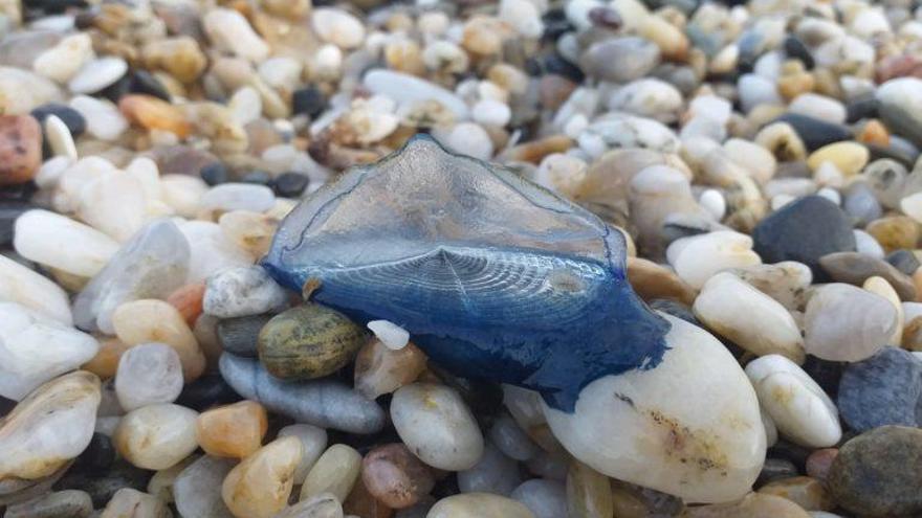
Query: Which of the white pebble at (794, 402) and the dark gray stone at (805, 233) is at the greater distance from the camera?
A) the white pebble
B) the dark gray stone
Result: B
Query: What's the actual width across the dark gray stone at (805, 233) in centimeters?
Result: 1.7 centimeters.
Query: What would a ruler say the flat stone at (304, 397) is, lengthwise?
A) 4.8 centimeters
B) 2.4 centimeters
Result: B
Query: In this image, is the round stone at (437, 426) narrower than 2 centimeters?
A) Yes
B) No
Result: A
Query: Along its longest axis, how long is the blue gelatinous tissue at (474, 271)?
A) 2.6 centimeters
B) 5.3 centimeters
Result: B
